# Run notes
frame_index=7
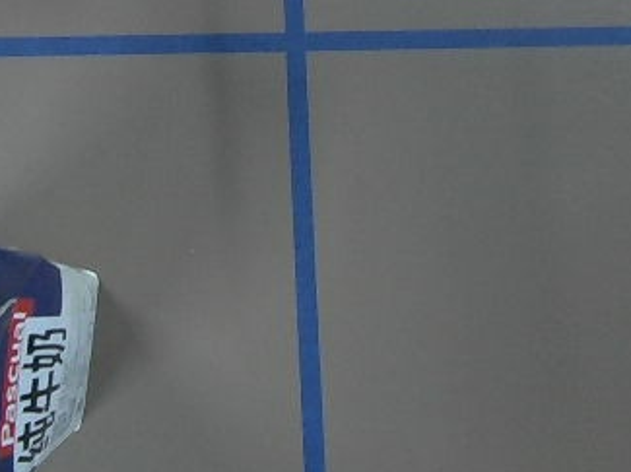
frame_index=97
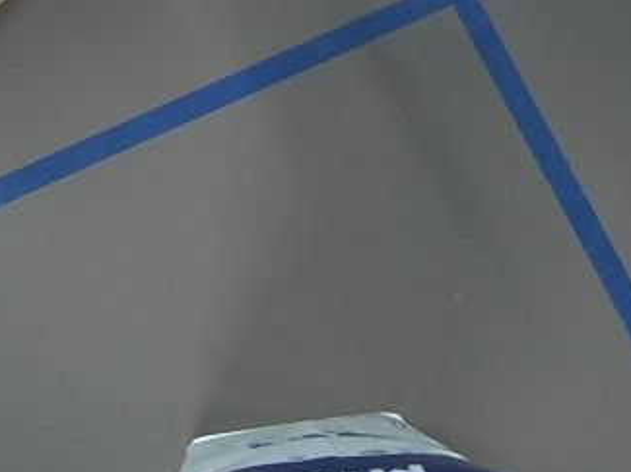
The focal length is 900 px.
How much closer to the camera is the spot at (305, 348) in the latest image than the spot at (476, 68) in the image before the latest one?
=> 13.5 cm
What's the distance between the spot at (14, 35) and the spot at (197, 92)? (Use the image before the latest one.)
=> 9.4 cm
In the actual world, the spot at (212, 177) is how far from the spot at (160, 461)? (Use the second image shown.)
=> 10.0 cm
